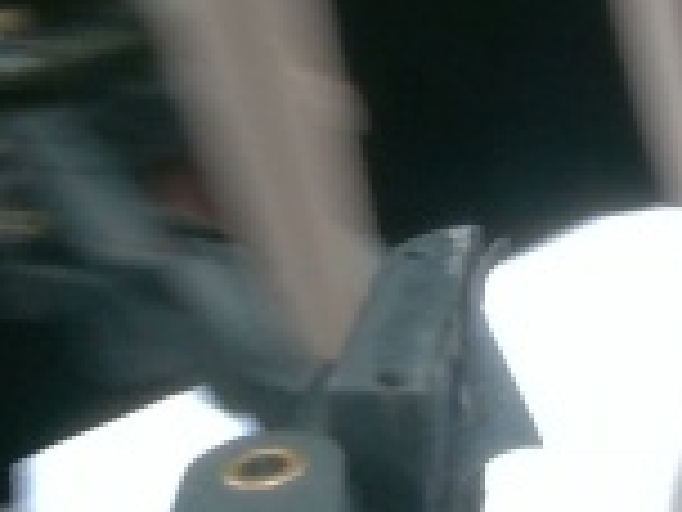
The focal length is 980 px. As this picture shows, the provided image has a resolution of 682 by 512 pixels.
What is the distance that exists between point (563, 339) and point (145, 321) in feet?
1.32

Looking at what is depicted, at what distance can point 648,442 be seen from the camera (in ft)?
1.48

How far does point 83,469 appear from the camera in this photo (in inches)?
22.29

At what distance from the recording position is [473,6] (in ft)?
2.92

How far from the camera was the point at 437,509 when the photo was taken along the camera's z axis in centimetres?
7.5

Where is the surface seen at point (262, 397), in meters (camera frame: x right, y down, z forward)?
(-0.012, 0.023, 0.165)

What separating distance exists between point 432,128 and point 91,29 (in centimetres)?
72.9

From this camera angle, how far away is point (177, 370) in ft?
0.58

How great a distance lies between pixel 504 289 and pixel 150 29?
0.42 m

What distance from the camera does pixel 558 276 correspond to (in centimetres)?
60.4

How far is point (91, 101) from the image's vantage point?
0.22 m

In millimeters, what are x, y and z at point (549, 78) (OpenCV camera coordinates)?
(204, -173, 929)

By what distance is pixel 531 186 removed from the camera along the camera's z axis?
970 mm

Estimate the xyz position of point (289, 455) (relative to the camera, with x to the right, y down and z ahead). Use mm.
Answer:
(-3, 14, 72)

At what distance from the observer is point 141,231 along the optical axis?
0.614 ft

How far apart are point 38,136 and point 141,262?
0.04 meters
